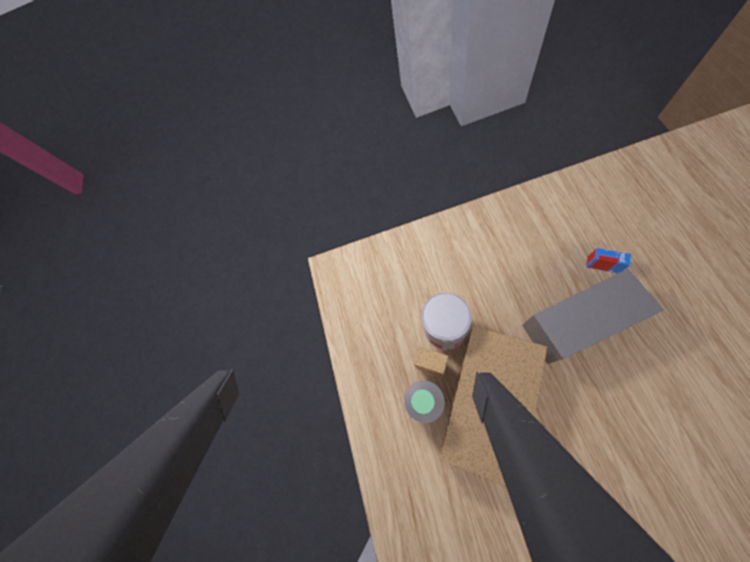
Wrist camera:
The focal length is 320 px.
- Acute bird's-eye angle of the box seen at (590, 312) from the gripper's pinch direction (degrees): 25
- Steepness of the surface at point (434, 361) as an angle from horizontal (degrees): 0
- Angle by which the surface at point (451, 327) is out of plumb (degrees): 90
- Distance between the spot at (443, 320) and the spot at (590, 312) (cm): 22
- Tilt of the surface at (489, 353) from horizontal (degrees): 0
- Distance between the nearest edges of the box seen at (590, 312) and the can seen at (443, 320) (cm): 9
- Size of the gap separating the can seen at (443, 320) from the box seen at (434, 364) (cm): 2
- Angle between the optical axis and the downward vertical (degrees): 23
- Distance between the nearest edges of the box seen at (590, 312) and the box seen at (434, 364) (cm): 15
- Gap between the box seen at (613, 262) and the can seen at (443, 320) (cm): 24
